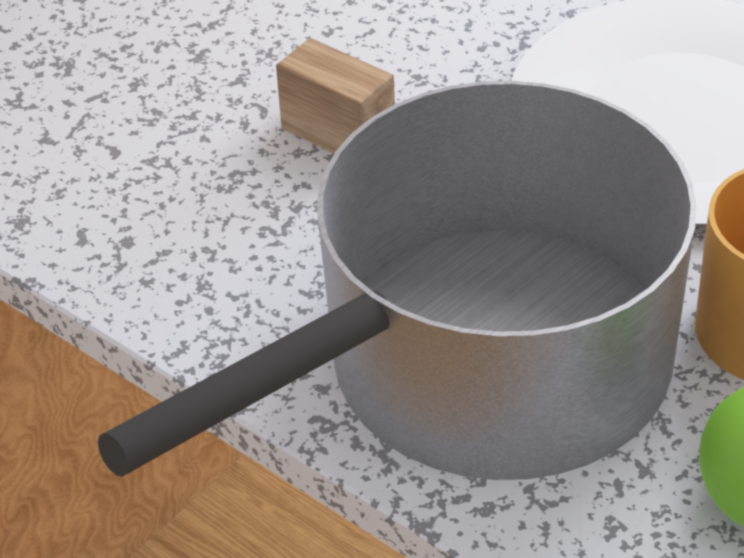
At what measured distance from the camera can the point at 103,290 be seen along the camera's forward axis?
112.7cm

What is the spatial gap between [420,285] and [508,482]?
0.502 feet

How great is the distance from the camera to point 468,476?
101.6cm

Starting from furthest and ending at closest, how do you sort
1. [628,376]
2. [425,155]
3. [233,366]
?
[425,155] > [628,376] > [233,366]

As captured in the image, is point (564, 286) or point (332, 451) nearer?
point (332, 451)

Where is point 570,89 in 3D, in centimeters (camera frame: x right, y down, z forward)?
(11.2, -10.6, 106.4)

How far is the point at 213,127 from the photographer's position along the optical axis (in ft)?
4.039

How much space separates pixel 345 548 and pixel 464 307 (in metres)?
0.760

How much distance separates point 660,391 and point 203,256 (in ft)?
0.959

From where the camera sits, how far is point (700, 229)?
1146 mm

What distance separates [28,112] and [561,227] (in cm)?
36.8

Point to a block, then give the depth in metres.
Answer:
(329, 94), 1.173 metres

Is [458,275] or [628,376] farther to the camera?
[458,275]

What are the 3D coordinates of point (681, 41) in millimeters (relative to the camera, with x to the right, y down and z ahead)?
(207, -159, 1267)

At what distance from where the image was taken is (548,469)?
1010 mm

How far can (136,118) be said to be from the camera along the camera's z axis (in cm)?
124.0

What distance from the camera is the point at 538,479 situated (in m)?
1.013

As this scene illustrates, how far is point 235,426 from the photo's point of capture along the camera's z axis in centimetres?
105.6
